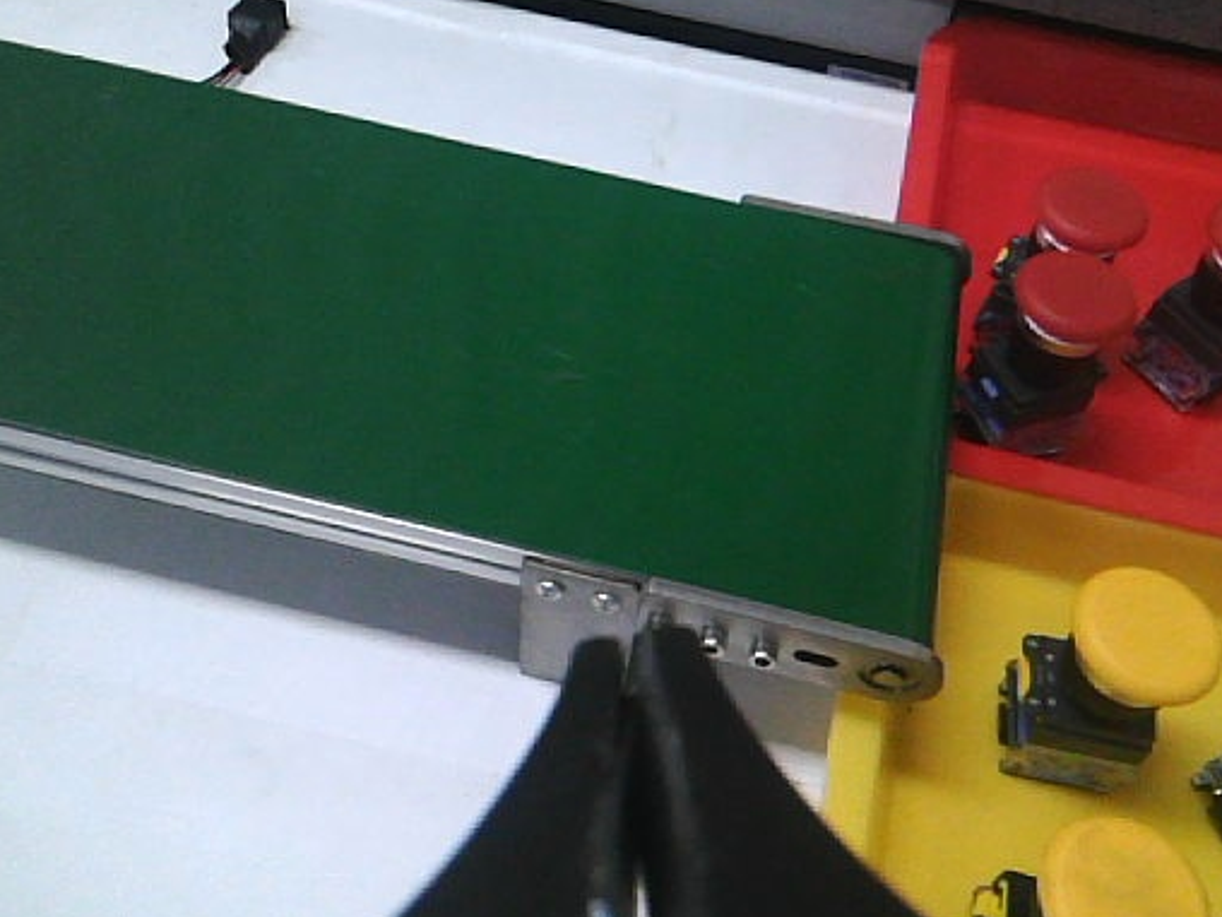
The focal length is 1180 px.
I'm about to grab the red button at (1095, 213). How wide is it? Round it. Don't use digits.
four centimetres
